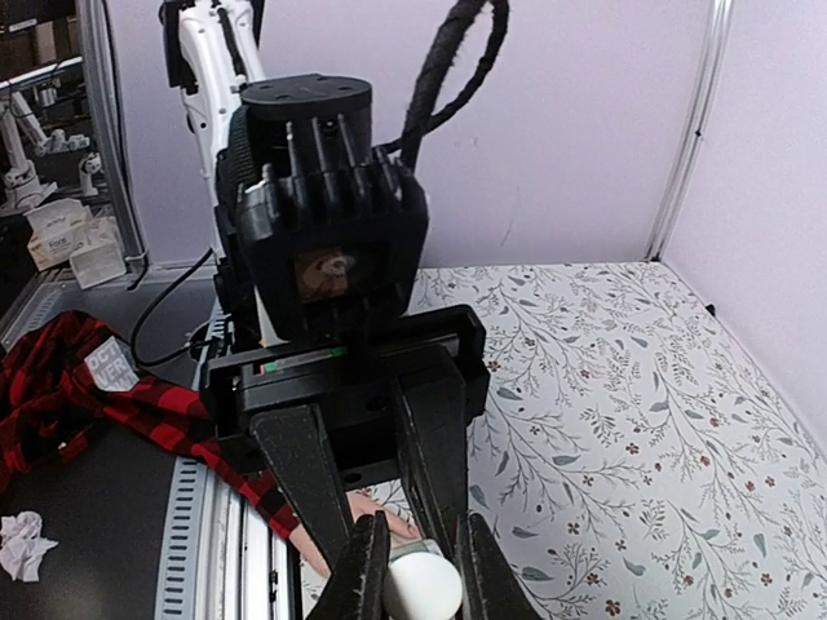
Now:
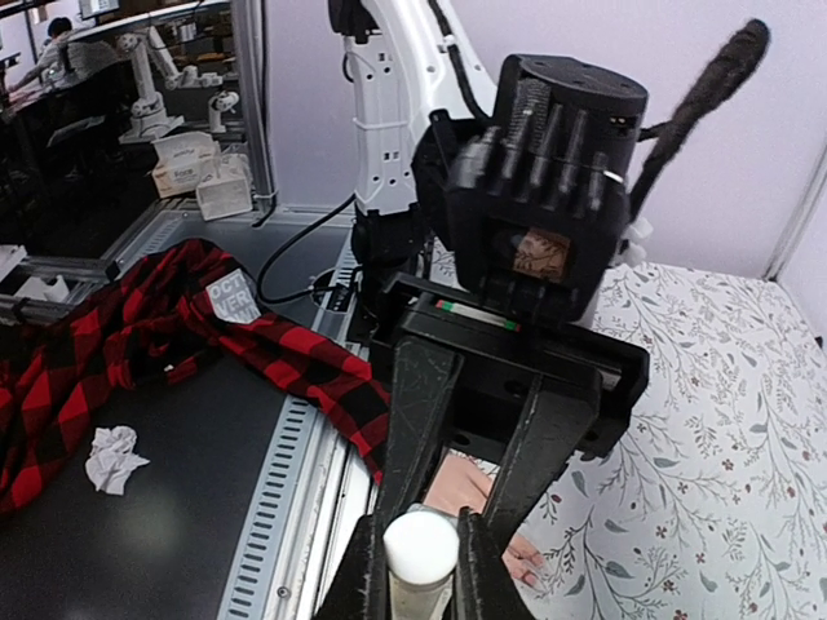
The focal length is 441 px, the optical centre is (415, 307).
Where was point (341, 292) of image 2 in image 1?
[218, 345]
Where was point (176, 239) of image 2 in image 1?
[54, 313]
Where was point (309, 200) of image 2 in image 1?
[179, 256]
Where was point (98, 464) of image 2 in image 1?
[10, 553]
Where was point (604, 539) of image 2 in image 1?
[514, 546]
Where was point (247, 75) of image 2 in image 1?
[104, 135]
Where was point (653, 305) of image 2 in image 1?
[531, 306]
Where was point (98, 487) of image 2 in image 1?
[14, 576]
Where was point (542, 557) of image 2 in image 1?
hidden
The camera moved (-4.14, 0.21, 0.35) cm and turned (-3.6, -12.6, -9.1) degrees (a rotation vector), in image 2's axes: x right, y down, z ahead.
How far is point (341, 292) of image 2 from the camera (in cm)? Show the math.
Match in image 1: (218, 345)
Lens distortion: too large to triangulate
Depth: about 60.1 cm
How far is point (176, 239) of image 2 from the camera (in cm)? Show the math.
Match in image 1: (54, 313)
Lens distortion: too large to triangulate
Depth: about 69.7 cm
